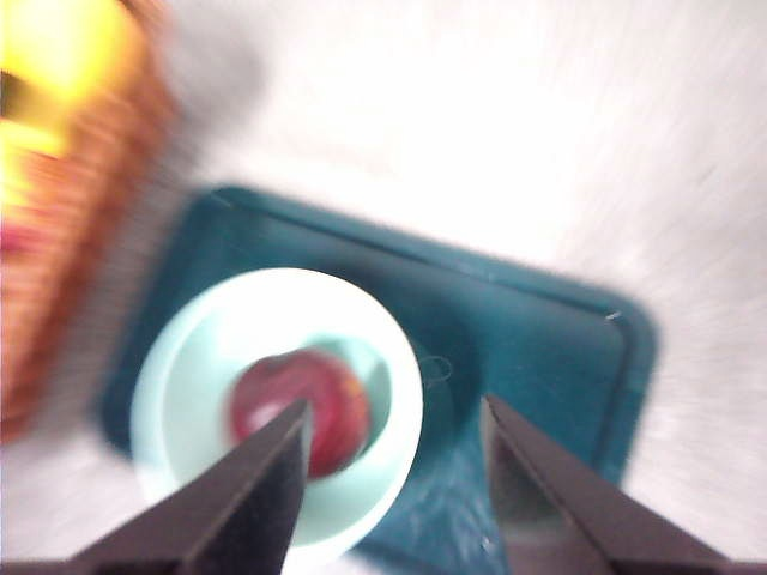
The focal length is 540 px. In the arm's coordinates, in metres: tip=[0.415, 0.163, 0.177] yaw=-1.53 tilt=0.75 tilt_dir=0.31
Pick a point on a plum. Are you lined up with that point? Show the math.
Plum: pixel (307, 374)
Where the gripper would land, going straight down: (468, 451)
Gap right in the picture ~ -0.060 m
Gap up in the picture ~ 0.028 m
Picture right, in the arm's axes = (cos(yaw), sin(yaw)) = (cos(-1.53), sin(-1.53)) = (0.041, -0.999)
Picture up, in the arm's axes = (-sin(yaw), cos(yaw)) = (0.999, 0.041)
Move = gap right * picture right + gap up * picture up = -0.060 * (0.041, -0.999) + 0.028 * (0.999, 0.041) = (0.026, 0.061) m
Target = tip + move = (0.415, 0.163) + (0.026, 0.061) = (0.441, 0.224) m
Distance to move = sqrt(0.026**2 + 0.061**2) = 0.066 m
Lined up (within 0.02 m)? 0.066 >= 0.02, so no
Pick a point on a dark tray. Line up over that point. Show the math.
Dark tray: pixel (557, 346)
Where the gripper would land, going straight down: (468, 451)
Gap right in the picture ~ 0.045 m
Gap up in the picture ~ 0.048 m
Picture right, in the arm's axes = (cos(yaw), sin(yaw)) = (cos(-1.53), sin(-1.53)) = (0.041, -0.999)
Picture up, in the arm's axes = (-sin(yaw), cos(yaw)) = (0.999, 0.041)
Move = gap right * picture right + gap up * picture up = 0.045 * (0.041, -0.999) + 0.048 * (0.999, 0.041) = (0.050, -0.043) m
Target = tip + move = (0.415, 0.163) + (0.050, -0.043) = (0.465, 0.120) m
Distance to move = sqrt(0.050**2 + (-0.043)**2) = 0.066 m
Lined up before the move (within 0.02 m)? 0.066 >= 0.02, so no
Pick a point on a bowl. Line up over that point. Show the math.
Bowl: pixel (259, 314)
Where the gripper would land, going straight down: (468, 451)
Gap right in the picture ~ -0.094 m
Gap up in the picture ~ 0.062 m
Picture right, in the arm's axes = (cos(yaw), sin(yaw)) = (cos(-1.53), sin(-1.53)) = (0.041, -0.999)
Picture up, in the arm's axes = (-sin(yaw), cos(yaw)) = (0.999, 0.041)
Move = gap right * picture right + gap up * picture up = -0.094 * (0.041, -0.999) + 0.062 * (0.999, 0.041) = (0.058, 0.096) m
Target = tip + move = (0.415, 0.163) + (0.058, 0.096) = (0.473, 0.259) m
Distance to move = sqrt(0.058**2 + 0.096**2) = 0.112 m
Lined up before the move (within 0.02 m)? 0.112 >= 0.02, so no
